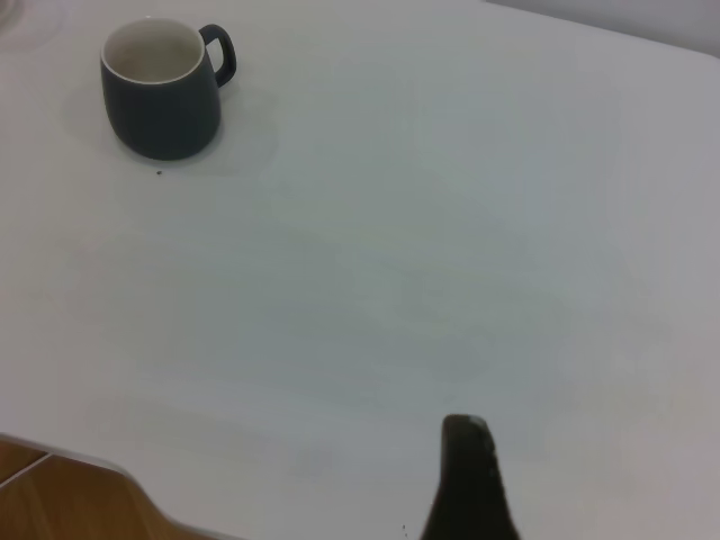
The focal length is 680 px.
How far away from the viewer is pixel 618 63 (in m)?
0.70

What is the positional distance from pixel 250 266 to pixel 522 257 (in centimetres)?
22.3

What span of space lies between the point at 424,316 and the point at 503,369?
7.1cm

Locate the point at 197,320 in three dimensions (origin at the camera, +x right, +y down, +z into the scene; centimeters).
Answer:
(-11.8, 3.3, 51.7)

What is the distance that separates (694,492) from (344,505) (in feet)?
0.79

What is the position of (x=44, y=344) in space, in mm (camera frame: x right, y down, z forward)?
(-224, 50, 499)

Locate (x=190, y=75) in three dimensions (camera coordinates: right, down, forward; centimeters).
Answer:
(-12.8, -15.6, 53.8)

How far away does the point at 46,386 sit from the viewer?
19.03 inches

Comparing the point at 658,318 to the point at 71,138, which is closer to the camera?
the point at 658,318

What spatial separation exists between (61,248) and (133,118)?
118 mm

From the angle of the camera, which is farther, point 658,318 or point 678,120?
point 678,120

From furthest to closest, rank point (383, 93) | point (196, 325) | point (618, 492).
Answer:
point (383, 93) → point (196, 325) → point (618, 492)

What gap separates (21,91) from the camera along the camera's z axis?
2.052ft

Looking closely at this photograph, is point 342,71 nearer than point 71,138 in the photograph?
No

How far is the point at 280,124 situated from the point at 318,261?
0.499 ft

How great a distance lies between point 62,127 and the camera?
606mm

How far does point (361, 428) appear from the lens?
48.2 cm

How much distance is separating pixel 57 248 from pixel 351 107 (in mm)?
286

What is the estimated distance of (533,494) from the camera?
46.6cm

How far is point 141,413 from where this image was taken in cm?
47.7

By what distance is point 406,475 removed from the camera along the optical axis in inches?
18.37

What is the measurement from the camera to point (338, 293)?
21.16 inches

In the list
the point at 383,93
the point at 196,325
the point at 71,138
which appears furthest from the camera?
the point at 383,93
